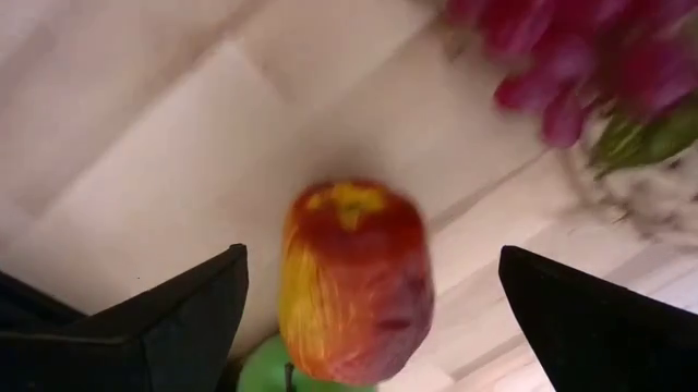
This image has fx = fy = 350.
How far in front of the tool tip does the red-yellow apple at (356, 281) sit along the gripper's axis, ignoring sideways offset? ~1.3 centimeters
